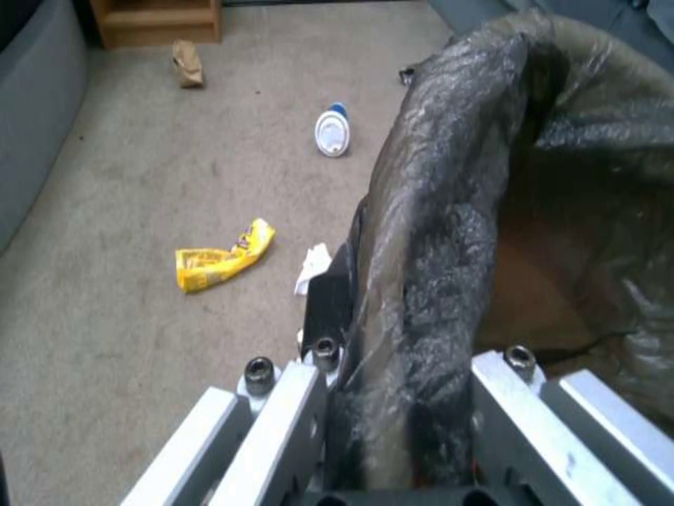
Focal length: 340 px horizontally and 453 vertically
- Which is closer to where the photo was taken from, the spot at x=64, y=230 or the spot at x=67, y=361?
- the spot at x=67, y=361
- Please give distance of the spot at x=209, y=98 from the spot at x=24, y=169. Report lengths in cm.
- 46.1 centimeters
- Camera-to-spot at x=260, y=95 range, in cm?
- 103.1 centimeters
